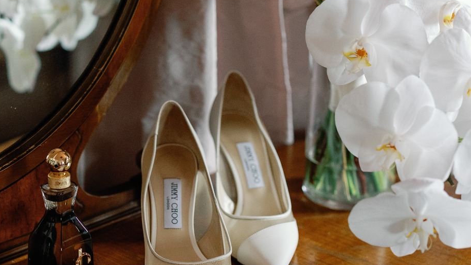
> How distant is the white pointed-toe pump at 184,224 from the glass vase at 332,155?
about 170 millimeters
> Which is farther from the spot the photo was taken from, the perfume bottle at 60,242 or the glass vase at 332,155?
the glass vase
